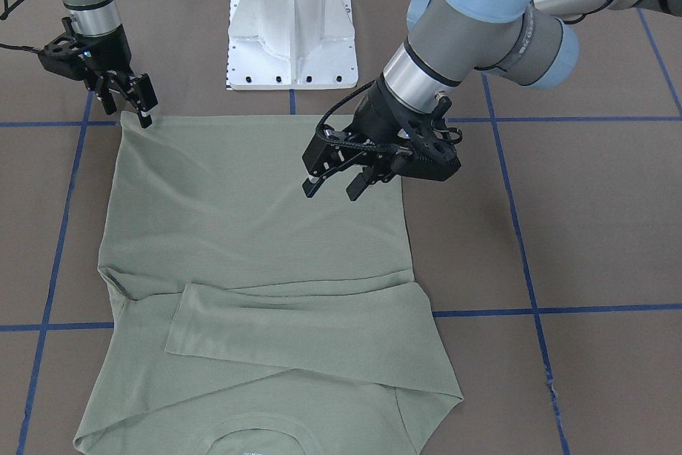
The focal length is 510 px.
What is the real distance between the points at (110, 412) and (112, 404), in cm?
1.1
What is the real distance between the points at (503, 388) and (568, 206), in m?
0.375
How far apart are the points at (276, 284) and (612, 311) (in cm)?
56.7
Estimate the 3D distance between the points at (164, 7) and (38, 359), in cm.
77.7
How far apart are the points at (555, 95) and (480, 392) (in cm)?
64.5
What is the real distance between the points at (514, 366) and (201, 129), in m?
0.701
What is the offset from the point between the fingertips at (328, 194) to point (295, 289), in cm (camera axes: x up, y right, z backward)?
-13.9, -5.6, -15.5
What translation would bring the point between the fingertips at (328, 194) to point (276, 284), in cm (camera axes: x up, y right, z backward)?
-13.2, -8.7, -16.0
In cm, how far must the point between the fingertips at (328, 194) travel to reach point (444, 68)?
23.8
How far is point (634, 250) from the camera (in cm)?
91.9
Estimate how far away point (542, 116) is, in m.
1.032
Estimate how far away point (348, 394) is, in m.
0.775
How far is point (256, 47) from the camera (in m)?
1.055
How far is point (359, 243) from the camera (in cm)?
88.5
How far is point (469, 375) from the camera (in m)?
0.810
